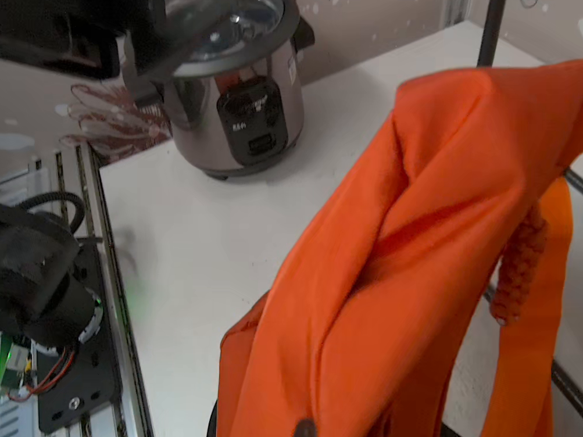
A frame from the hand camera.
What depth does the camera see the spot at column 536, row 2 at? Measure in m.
0.632m

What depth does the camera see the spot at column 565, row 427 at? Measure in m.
0.312m

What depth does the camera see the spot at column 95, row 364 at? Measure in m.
0.414m

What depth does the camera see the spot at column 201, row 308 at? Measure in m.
0.441m

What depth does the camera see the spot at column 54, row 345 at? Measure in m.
0.409m

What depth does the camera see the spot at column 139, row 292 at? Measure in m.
0.466m

